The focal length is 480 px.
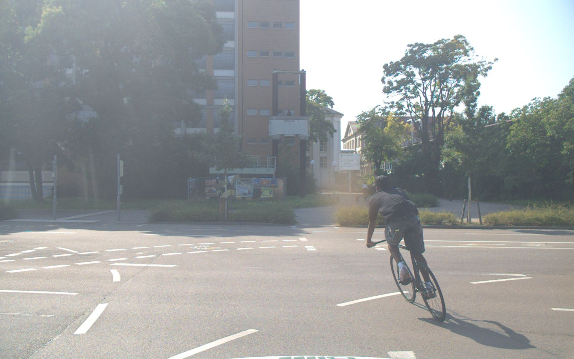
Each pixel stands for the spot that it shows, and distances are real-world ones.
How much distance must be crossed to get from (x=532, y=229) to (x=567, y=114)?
10.8 metres

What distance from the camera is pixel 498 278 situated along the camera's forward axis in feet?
27.7

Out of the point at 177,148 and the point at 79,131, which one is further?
the point at 177,148

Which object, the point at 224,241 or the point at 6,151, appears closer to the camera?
the point at 224,241

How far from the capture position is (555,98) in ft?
92.9

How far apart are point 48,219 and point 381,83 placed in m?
37.1

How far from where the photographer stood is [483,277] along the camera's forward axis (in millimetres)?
8529

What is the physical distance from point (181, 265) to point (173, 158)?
27497 millimetres

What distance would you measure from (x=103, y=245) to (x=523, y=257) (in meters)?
11.4

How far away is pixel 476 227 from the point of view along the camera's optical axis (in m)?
22.1

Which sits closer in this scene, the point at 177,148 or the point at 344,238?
the point at 344,238

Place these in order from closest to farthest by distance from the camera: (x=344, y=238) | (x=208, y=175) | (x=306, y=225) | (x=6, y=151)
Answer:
(x=344, y=238)
(x=306, y=225)
(x=6, y=151)
(x=208, y=175)

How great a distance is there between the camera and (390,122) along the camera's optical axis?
62.3 meters

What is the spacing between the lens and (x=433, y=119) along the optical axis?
53.4 meters

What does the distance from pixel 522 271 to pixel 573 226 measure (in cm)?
1475

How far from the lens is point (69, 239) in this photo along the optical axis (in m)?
16.1

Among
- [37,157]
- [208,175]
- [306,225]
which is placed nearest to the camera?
[306,225]

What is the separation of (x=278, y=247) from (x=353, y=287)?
6.22 metres

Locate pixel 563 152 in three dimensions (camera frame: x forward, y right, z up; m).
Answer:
(27.89, 15.70, 1.33)

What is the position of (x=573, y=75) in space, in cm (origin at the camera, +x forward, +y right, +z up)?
(3061, 1786, 608)

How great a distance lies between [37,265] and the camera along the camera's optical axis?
34.1 ft

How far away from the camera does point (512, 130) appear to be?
1203 inches

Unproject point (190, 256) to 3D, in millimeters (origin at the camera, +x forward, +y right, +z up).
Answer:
(11677, -2450, -1840)
